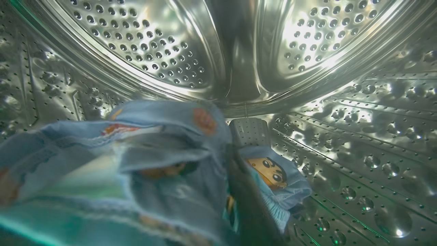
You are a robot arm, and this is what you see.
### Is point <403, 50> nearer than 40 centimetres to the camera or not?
Yes.

